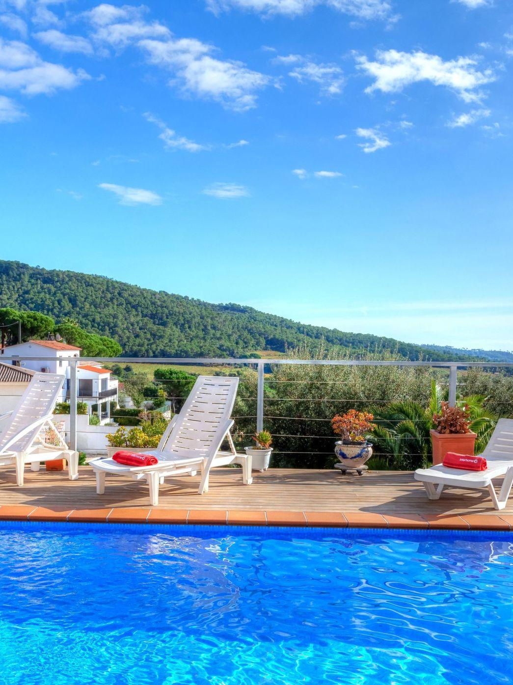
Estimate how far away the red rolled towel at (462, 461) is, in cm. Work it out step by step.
Edges: (442, 459), (487, 467)
Physical span ≈ 39.4 cm
Apparent span = sqrt((487 - 442)^2 + (467 - 459)^2) = 46 px
Focal length ≈ 640 px
Distance from the camera = focal length * physical span / apparent span = 640 * 39.4 / 46 = 548.2 cm
